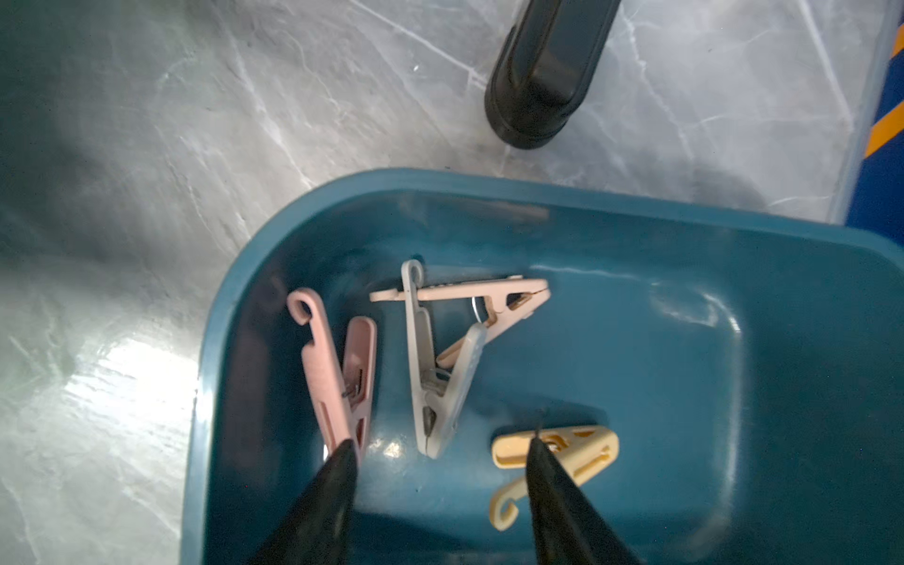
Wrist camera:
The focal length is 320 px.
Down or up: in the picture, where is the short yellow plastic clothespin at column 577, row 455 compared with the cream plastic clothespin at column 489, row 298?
down
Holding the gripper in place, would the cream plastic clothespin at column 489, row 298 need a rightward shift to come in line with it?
no
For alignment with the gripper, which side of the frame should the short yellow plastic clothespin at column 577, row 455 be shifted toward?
left
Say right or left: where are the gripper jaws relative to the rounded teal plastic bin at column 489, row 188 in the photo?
left
